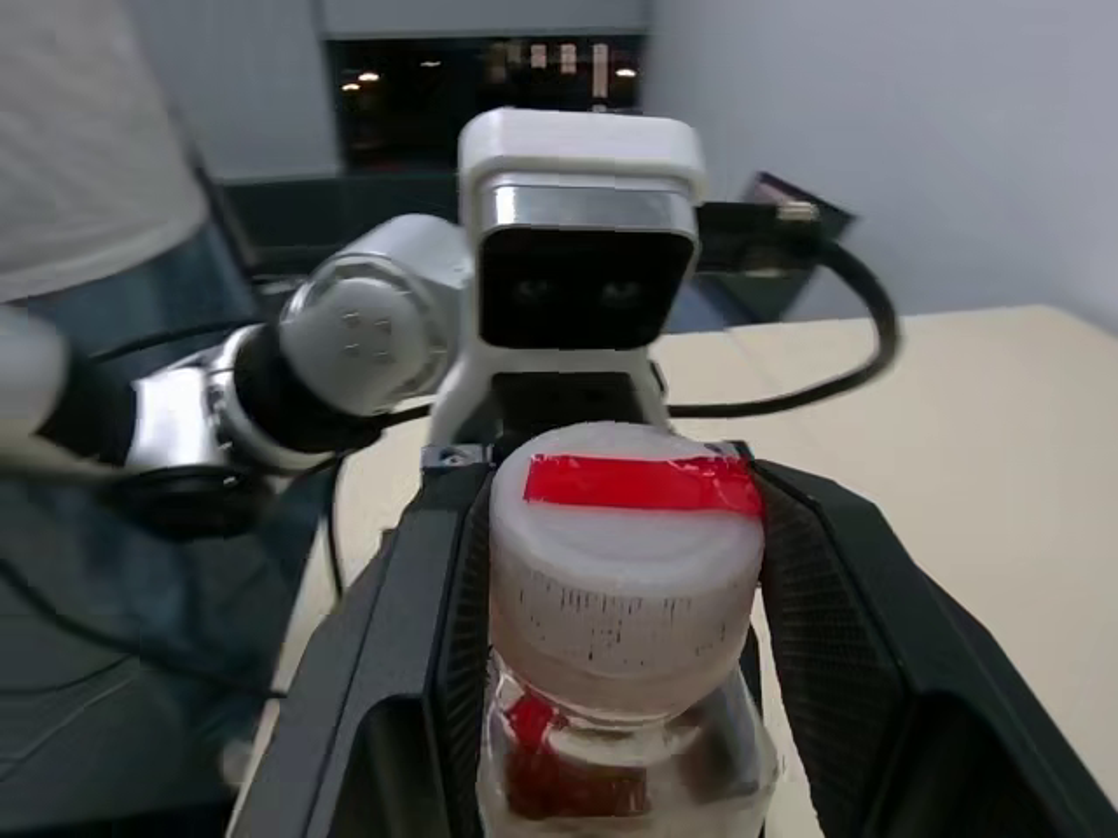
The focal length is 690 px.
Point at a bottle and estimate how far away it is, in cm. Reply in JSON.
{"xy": [626, 732], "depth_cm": 10.1}
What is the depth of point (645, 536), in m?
0.086
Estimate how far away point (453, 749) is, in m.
0.063
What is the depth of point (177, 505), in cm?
28.2
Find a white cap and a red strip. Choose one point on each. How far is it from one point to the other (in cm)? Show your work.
White cap: at (622, 606), depth ~ 8.1 cm
Red strip: at (701, 484), depth ~ 9.3 cm
Difference across the image ~ 1.8 cm
Depth difference = 9.3 - 8.1 = 1.2 cm
Straight-line distance = sqrt(difference across the image**2 + depth difference**2) = sqrt(1.8**2 + 1.2**2) = 2.2 cm
